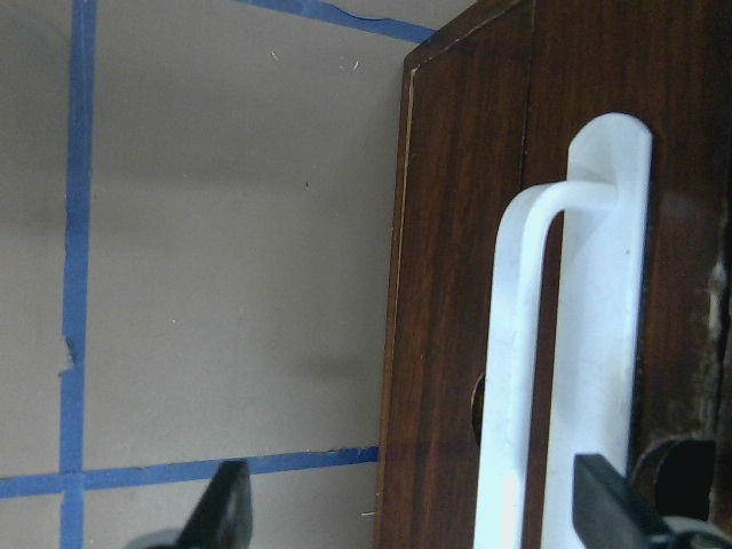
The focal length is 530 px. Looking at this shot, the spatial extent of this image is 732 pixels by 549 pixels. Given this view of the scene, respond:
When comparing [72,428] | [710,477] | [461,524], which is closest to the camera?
[710,477]

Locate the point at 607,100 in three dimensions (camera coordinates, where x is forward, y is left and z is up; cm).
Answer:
(16.0, -7.1, 5.2)

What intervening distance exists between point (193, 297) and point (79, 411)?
0.075m

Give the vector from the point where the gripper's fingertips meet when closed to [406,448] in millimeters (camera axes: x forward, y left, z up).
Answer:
(117, -7, -33)

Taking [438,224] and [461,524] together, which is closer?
[461,524]

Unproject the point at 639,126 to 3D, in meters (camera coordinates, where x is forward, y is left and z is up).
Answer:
(0.143, -0.072, 0.039)

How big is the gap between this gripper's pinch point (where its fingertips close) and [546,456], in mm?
46

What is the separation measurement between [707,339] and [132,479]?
257 millimetres

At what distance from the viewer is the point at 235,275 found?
275 millimetres

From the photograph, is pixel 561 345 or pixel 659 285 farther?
pixel 561 345

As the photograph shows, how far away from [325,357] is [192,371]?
71 mm

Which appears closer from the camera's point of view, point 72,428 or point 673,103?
point 673,103

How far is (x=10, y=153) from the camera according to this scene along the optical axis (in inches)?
9.21

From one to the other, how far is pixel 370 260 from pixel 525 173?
12.6 cm

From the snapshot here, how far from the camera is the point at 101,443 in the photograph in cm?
25.6

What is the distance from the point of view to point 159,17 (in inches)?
9.94

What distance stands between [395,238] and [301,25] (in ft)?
0.406

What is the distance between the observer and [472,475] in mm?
219

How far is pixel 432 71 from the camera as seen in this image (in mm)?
268

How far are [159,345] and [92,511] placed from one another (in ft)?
0.283

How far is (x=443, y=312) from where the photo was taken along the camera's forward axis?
0.248 meters

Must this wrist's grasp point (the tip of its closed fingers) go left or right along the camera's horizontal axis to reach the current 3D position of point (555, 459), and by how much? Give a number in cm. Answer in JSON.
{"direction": "right", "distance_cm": 4.5}

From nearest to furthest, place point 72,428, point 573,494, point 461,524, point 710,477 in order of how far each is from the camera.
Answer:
point 710,477
point 573,494
point 461,524
point 72,428

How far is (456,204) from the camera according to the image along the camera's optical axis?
9.44 inches

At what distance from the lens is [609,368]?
146mm

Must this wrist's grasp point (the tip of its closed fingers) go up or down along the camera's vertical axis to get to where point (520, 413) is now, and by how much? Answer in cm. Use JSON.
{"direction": "up", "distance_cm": 2.2}

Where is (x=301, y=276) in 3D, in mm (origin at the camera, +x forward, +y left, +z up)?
(288, 39, -3)
